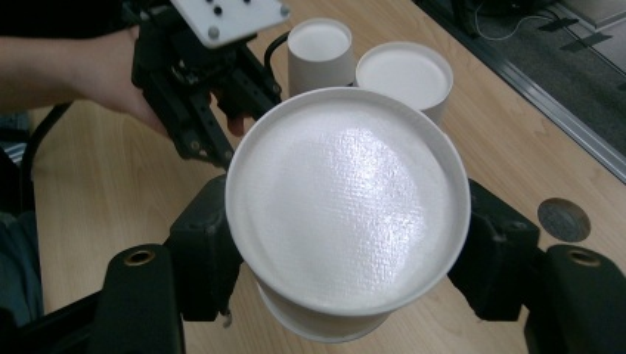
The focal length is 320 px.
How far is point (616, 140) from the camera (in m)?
1.074
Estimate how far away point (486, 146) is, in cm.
38.1
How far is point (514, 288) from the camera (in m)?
0.072
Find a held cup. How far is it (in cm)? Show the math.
Location: (347, 199)
Edge pixels: (274, 107), (413, 300)
Size in pixels = √((413 - 274)² + (300 - 107)²) = 238 px
Real size ≈ 5.6 cm
Depth = focal length × real size / size in pixels = 320 × 5.6 / 238 = 7.5 cm
